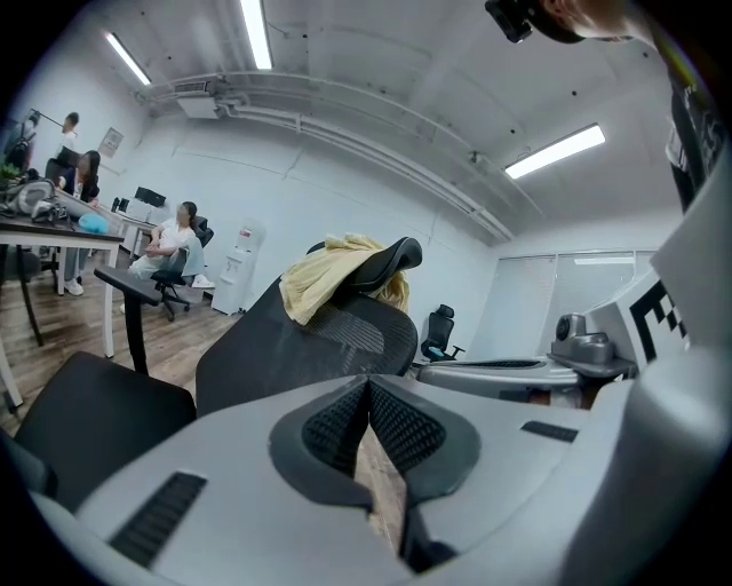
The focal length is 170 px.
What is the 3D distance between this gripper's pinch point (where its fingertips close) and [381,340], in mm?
96

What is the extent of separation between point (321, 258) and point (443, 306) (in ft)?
8.779

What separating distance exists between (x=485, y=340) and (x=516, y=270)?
123.1cm

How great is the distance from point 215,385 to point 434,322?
9.028 ft

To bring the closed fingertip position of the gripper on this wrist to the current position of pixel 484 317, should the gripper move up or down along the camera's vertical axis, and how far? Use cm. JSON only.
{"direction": "down", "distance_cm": 37.2}

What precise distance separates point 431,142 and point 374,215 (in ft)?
4.520

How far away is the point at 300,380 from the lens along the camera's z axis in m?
0.212

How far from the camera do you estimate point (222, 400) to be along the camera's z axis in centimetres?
23.5

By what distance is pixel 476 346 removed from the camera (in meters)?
2.533

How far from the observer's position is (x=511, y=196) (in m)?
2.254

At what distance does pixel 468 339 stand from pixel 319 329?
3.233 metres

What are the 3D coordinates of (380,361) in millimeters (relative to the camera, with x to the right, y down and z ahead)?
(17, 77, 186)

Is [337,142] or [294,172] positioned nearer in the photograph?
[337,142]

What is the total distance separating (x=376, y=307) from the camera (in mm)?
249

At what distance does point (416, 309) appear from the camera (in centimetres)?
264.0

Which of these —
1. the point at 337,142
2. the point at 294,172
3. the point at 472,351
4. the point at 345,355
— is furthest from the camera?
the point at 472,351

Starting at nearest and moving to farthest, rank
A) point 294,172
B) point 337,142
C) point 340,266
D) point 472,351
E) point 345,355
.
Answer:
point 345,355
point 340,266
point 337,142
point 294,172
point 472,351

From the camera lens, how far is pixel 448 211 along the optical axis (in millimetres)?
2659

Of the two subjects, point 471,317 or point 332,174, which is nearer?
point 332,174

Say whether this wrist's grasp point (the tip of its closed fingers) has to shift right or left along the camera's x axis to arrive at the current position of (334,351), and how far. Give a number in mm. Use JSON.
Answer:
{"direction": "left", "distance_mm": 49}

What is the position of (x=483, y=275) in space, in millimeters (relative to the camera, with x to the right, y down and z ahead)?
(2193, -325, 2859)

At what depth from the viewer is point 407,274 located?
2584mm

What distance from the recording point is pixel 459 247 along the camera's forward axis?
271.9 cm

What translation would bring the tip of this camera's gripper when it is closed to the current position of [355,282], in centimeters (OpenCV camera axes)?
(-2.6, -7.2, 19.2)

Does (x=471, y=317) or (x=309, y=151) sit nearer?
(x=309, y=151)

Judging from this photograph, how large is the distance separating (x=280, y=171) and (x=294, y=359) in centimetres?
288.5

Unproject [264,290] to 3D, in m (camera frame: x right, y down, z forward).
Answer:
(-1.394, -0.035, 2.204)
